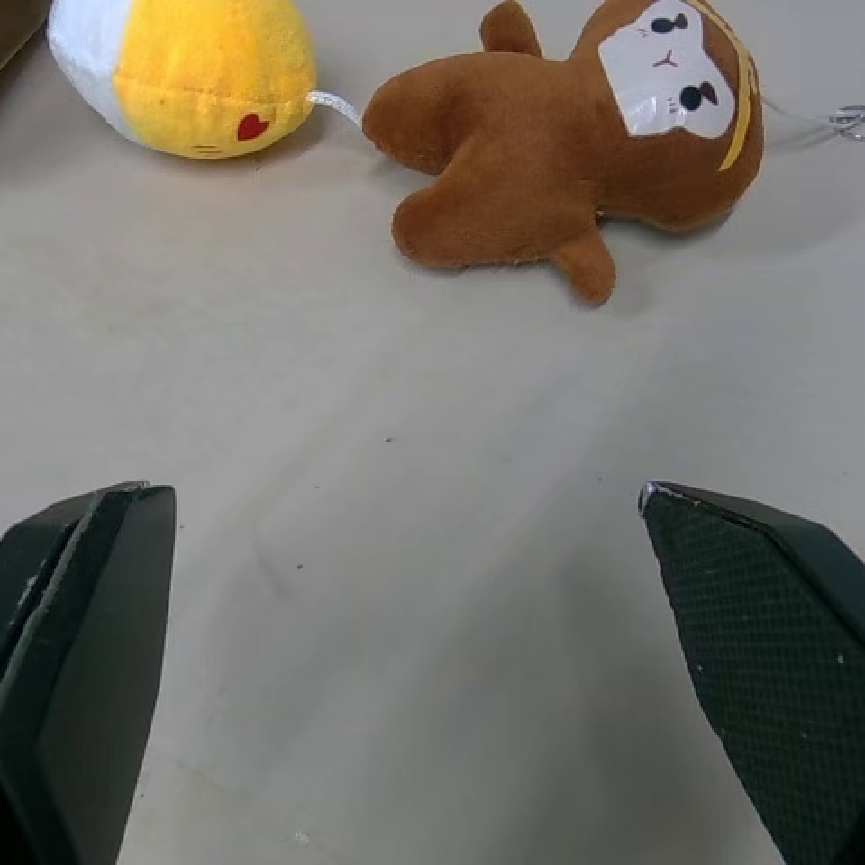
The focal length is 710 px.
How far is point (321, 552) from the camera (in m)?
0.159
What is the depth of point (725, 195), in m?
0.194
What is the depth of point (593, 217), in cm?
19.8
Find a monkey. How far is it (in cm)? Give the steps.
Position in the image: (575, 136)
Edges: (382, 153), (763, 153)
Span in the image = 763 − 382 = 381 px
Actual span ≈ 10.6 cm
Distance from the camera = focal length × actual span ÷ span in the image = 710 × 10.6 ÷ 381 = 19.8 cm
